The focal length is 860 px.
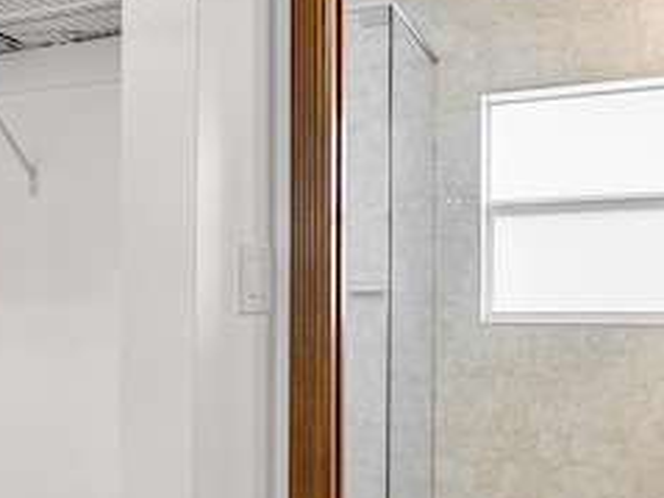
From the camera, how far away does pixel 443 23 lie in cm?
165

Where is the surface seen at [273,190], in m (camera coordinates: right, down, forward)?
(-0.11, -0.11, 1.60)

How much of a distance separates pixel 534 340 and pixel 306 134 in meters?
0.55

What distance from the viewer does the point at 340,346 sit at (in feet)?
5.25

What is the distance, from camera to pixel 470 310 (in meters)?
1.65

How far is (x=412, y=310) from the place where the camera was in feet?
5.57

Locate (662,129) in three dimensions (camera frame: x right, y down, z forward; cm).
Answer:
(53, -19, 150)

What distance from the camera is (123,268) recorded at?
4.27ft

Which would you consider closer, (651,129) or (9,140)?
(651,129)

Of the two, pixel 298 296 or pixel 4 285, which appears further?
pixel 4 285

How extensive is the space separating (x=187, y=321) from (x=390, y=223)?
0.59m

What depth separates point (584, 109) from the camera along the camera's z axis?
155 centimetres

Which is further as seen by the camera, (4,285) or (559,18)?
(4,285)

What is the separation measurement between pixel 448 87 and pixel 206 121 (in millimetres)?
548

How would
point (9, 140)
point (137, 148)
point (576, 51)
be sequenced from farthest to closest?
1. point (9, 140)
2. point (576, 51)
3. point (137, 148)

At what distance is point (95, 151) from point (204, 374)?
798 millimetres

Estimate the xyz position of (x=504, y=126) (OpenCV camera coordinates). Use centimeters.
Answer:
(30, -22, 162)

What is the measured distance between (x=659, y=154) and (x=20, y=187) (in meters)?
1.33

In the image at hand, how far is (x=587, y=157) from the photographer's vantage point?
155cm

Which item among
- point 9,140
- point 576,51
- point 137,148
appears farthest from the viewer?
point 9,140

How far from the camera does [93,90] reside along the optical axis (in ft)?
6.18

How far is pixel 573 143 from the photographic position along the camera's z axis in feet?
5.14

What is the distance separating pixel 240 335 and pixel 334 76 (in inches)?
19.9
